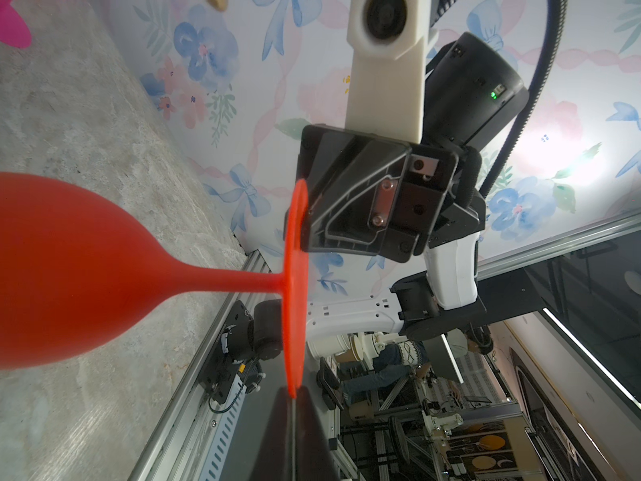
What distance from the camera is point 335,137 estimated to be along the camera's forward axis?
6.43 inches

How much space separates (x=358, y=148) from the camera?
6.26 inches

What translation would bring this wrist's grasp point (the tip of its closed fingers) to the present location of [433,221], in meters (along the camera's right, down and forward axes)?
(0.083, -0.065, 0.092)

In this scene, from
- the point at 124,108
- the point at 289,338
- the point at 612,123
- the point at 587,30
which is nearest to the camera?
the point at 289,338

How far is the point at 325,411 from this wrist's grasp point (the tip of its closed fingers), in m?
0.831

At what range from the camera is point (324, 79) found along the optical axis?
23.48 inches

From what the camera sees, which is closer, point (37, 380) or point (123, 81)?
point (37, 380)

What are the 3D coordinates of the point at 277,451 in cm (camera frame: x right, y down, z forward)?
(-1.1, 4.8, 6.3)

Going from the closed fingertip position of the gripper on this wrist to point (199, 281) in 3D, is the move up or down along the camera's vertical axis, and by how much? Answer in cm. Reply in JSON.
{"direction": "up", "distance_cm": 3.7}

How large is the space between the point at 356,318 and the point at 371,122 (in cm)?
34.5

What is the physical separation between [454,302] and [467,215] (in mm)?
193

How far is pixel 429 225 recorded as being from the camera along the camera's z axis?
0.184 metres

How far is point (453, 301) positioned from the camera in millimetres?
429

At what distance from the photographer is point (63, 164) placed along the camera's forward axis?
1.106ft

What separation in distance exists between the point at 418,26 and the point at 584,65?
0.649 m

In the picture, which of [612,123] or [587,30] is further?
[612,123]

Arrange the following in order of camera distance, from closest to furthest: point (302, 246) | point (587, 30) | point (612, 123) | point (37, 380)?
point (302, 246), point (37, 380), point (587, 30), point (612, 123)

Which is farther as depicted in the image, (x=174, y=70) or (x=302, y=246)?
(x=174, y=70)

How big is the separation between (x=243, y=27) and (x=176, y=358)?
0.622 meters

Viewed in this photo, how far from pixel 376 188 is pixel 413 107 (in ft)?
0.150

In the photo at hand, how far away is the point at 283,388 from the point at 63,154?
60.2cm

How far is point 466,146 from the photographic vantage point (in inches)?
9.27

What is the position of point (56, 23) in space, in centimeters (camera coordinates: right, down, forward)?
(-43.1, -33.1, 40.4)

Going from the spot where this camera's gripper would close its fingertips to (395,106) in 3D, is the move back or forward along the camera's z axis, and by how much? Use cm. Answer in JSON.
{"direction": "forward", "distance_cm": 7.2}

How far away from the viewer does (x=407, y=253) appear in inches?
7.19

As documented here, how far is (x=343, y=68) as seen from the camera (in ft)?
1.928

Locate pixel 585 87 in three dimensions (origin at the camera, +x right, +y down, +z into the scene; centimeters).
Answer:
(50.0, -27.2, 58.1)
